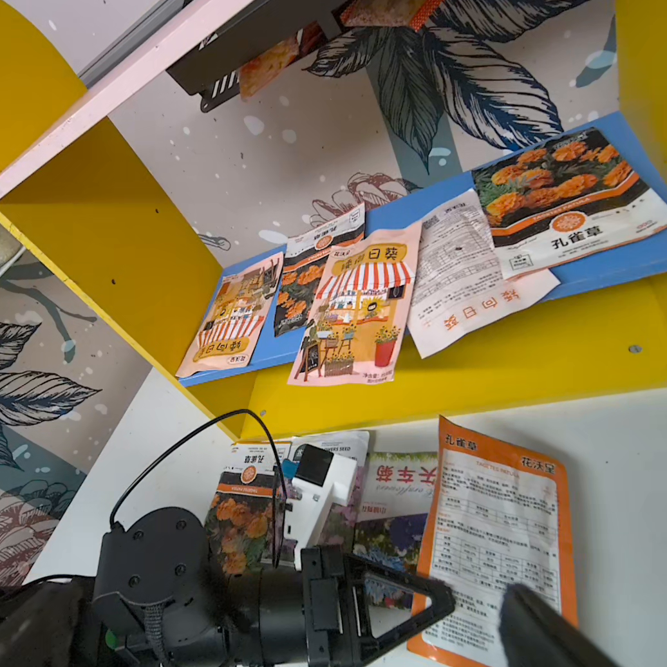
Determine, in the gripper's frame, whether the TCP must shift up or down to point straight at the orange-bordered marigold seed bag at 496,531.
down
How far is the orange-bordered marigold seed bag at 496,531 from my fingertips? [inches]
13.3
